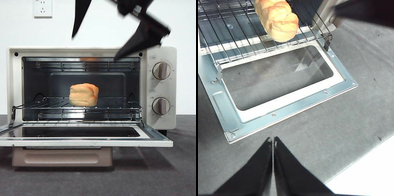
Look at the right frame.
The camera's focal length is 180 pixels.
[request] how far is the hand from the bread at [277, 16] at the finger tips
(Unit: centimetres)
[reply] 24.4
